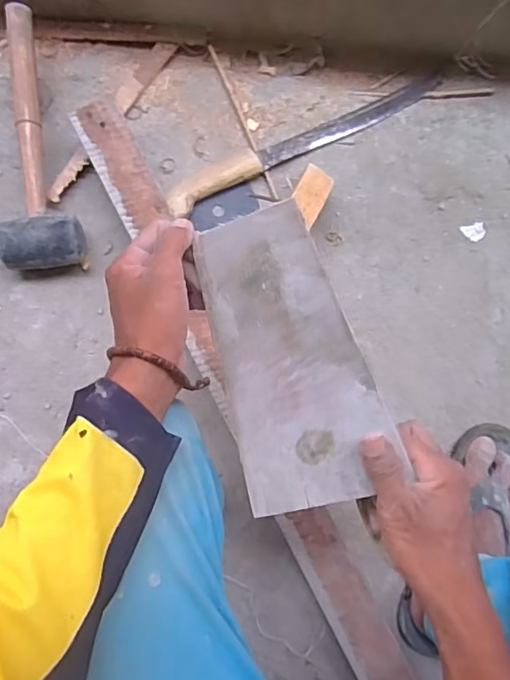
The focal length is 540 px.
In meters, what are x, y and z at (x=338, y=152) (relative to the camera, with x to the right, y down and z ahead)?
(0.110, -0.246, 0.709)

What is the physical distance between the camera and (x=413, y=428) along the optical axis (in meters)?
0.412

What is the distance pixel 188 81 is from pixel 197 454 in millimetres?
521

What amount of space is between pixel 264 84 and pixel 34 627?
667 millimetres

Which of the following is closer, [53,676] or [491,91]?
[53,676]

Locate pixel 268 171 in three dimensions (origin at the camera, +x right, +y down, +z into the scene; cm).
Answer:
(1.7, -21.5, 68.9)

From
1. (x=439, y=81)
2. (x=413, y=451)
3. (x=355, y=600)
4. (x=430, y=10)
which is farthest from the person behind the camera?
(x=439, y=81)

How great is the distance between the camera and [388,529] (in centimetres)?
35.7

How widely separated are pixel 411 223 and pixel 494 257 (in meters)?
0.117

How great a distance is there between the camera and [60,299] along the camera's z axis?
65.1cm

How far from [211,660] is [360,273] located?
479 mm

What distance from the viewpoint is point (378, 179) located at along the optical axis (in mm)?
710

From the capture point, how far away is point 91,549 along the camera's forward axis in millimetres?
306

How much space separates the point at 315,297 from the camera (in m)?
0.373

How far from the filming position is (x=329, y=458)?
1.254ft

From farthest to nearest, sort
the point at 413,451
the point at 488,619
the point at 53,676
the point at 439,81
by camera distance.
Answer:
the point at 439,81
the point at 413,451
the point at 488,619
the point at 53,676

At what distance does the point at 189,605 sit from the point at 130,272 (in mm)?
230

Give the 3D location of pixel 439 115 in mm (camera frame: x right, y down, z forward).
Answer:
(249, -304, 735)

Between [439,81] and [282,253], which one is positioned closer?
[282,253]

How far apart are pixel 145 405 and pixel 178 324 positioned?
58 millimetres

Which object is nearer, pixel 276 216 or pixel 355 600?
pixel 276 216

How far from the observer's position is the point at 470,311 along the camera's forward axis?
2.308 feet

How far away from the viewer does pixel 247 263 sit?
0.380m
